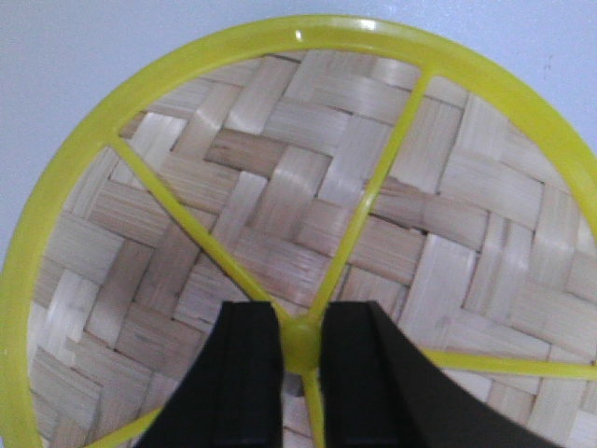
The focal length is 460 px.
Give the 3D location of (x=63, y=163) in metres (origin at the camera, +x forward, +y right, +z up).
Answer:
(0.158, -0.079, 0.017)

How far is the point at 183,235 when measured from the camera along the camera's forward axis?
5.60 inches

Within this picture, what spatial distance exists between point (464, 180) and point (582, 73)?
0.668ft

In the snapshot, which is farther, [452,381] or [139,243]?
[139,243]

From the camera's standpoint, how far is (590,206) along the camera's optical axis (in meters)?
0.147

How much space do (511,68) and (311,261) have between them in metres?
0.229

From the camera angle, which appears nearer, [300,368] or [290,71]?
[300,368]

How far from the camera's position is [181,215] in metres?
0.144

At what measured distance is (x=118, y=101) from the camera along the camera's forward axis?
0.517 ft

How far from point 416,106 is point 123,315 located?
11.4cm

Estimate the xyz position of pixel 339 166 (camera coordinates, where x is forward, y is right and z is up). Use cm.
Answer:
(14.1, 1.3, 1.4)

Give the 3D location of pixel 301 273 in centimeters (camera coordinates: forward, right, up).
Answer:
(13.4, 0.2, -1.7)

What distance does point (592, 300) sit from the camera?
0.142 m

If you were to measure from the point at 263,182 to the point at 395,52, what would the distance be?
0.063 metres

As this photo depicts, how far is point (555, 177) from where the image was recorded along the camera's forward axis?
149 mm

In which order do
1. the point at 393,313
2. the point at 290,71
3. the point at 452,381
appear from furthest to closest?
the point at 290,71, the point at 393,313, the point at 452,381

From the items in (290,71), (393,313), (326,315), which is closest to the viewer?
(326,315)

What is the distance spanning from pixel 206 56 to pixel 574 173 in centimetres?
12.7

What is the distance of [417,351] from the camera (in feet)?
0.293

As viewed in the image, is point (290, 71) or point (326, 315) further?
point (290, 71)

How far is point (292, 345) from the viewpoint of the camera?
120 millimetres

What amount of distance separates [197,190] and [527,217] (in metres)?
0.103

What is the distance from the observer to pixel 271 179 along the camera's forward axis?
0.142 meters
